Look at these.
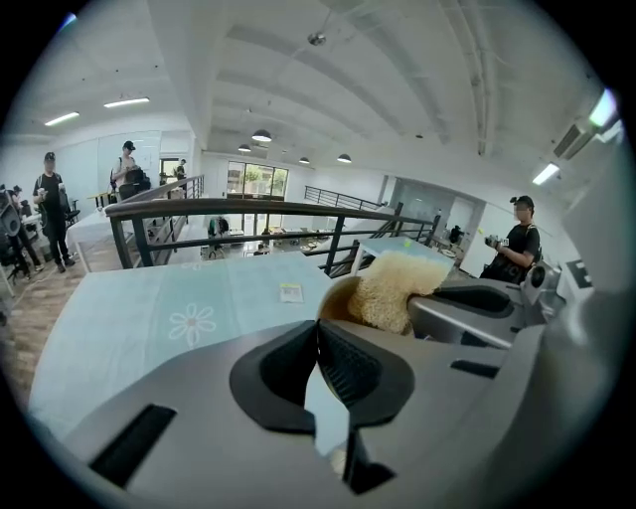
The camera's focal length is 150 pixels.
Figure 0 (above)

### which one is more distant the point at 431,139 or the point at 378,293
the point at 431,139

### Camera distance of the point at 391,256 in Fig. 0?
5.4 in

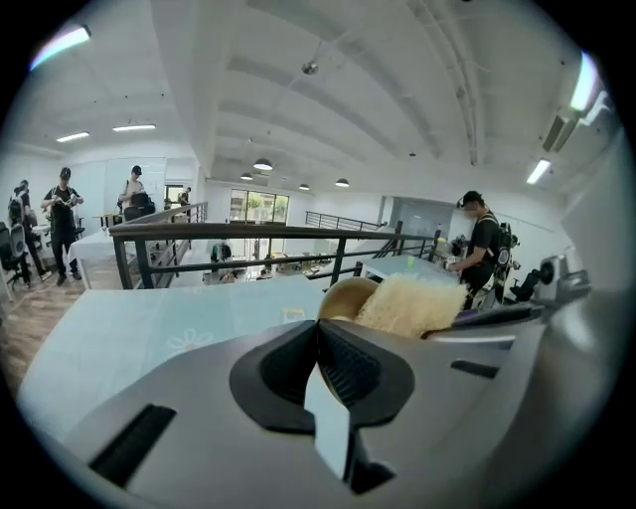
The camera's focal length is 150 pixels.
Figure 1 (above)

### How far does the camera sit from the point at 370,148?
170.0 in

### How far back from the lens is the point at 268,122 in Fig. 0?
165.0 in

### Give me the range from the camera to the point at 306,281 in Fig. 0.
26.0 in

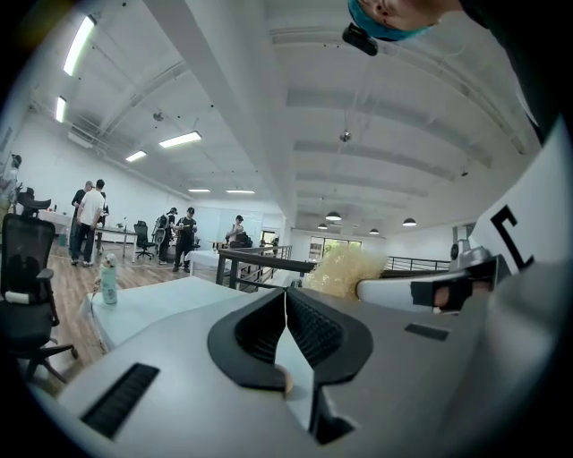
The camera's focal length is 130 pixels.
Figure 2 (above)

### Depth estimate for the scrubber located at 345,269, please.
5.6 in

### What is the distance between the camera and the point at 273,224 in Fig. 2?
213.8 in

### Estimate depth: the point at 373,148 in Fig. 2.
106.2 in

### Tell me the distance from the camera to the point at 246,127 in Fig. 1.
130.5 in

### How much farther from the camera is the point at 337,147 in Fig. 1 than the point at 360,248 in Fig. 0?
122.9 in

